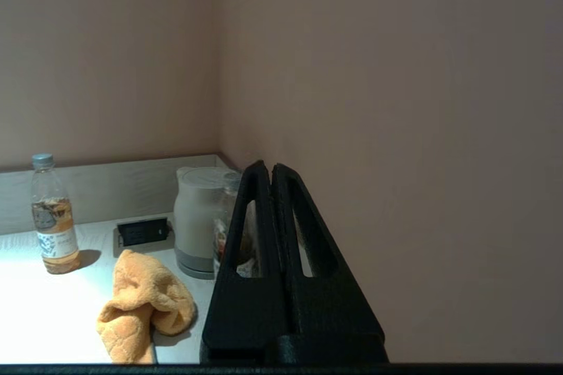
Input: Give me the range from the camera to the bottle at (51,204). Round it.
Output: Approx. 60 cm.
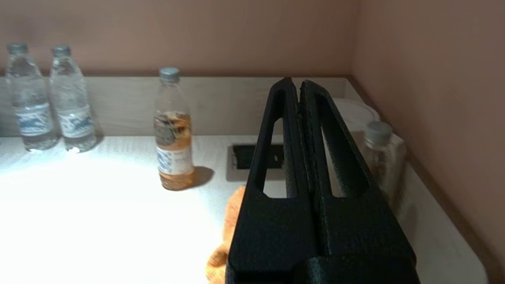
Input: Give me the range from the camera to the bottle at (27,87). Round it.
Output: Approx. 70 cm.
